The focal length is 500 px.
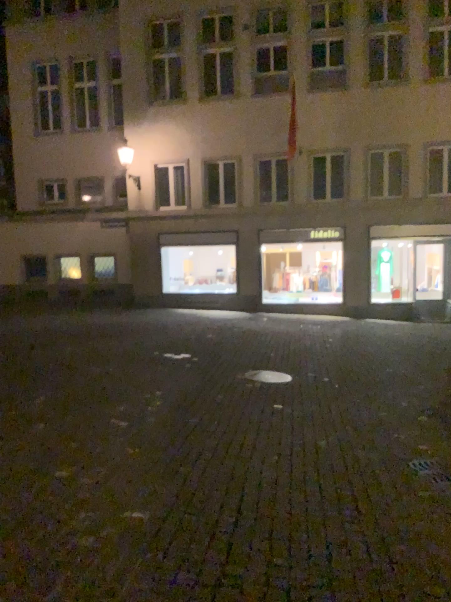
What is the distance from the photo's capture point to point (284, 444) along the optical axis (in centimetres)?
475

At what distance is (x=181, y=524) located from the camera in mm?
3162

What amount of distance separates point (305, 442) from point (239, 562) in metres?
2.16

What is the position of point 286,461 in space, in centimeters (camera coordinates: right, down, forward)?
(53, 143, 433)

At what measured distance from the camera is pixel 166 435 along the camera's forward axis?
4.88 meters

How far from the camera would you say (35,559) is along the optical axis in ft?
8.91

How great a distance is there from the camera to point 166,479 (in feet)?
12.6

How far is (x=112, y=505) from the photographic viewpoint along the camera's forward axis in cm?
336

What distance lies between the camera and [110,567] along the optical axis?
8.82 ft

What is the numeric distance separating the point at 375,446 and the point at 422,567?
1988mm

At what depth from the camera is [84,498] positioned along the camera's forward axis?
11.3 ft

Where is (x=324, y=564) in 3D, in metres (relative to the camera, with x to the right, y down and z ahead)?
(0.55, 1.49, 2.78)

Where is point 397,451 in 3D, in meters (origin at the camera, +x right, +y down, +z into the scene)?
(1.59, 1.44, 4.63)

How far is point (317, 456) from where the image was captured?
4.46 meters
